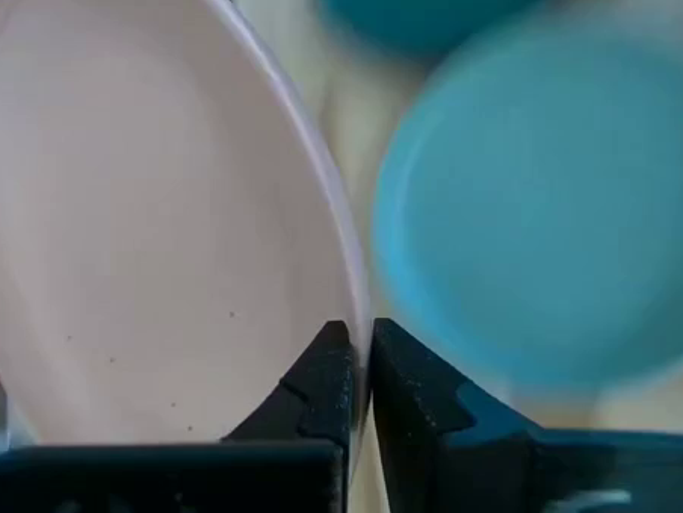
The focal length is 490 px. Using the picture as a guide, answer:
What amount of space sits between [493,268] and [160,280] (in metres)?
0.19

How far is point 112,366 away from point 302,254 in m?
0.09

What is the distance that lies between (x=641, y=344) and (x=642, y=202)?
6.6 centimetres

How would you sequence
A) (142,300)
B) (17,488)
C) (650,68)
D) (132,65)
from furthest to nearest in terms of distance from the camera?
(650,68), (142,300), (132,65), (17,488)

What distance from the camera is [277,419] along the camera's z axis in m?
0.06

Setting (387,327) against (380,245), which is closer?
(387,327)

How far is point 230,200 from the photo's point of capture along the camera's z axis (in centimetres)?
12.4

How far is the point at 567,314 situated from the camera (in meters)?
0.25

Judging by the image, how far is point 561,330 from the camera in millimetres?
254

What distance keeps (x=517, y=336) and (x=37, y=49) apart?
246mm

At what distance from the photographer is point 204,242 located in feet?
0.43

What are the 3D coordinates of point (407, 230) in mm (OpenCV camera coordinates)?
(40, -16, 309)

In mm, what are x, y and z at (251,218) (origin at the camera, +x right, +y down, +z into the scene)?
(-23, -10, 123)

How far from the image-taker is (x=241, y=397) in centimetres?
13.8

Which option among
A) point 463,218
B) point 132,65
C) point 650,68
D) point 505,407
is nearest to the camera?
point 505,407

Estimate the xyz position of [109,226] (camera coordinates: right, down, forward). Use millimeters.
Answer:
(-71, -9, 145)

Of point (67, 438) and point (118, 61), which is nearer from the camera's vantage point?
point (118, 61)

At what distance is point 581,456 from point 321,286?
0.280 feet

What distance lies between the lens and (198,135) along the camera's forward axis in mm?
123

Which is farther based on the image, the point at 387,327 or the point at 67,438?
the point at 67,438

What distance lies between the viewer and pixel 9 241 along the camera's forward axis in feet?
0.53

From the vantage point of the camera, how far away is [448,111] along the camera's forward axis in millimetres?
295

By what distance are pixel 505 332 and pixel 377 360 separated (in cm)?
20.0
